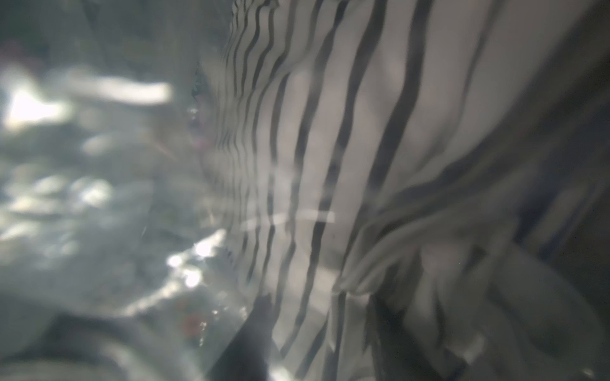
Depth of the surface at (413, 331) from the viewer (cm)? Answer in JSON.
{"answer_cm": 7.4}
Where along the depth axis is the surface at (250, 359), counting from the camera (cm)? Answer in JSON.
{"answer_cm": 6.4}
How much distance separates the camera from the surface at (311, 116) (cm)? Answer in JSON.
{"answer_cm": 10.2}
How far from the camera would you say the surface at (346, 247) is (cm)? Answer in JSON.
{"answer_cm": 10.4}
